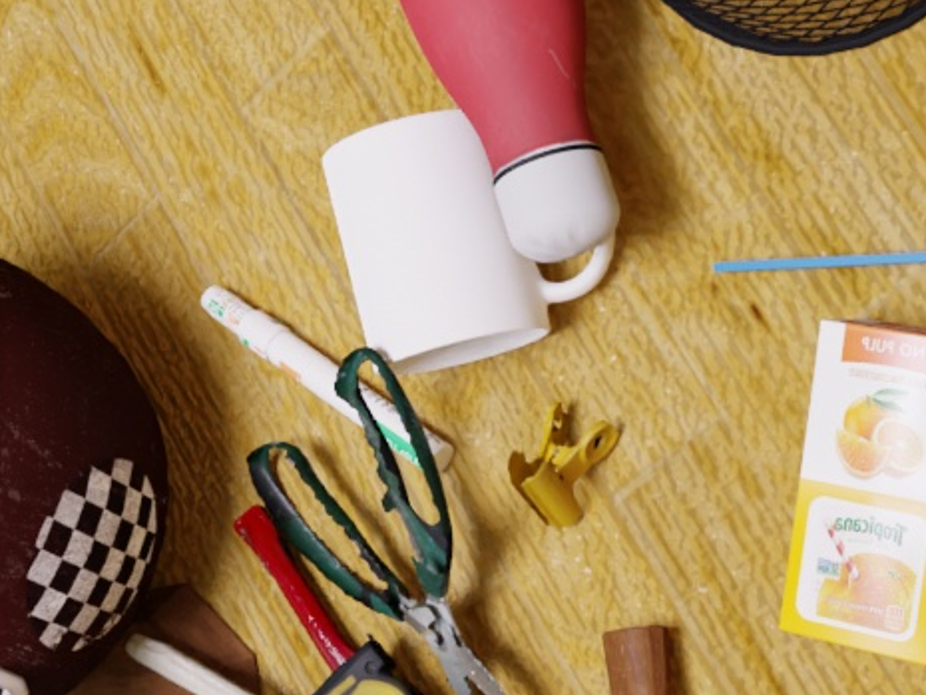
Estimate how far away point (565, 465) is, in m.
0.729
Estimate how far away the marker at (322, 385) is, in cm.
81.5
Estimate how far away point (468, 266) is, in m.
0.706
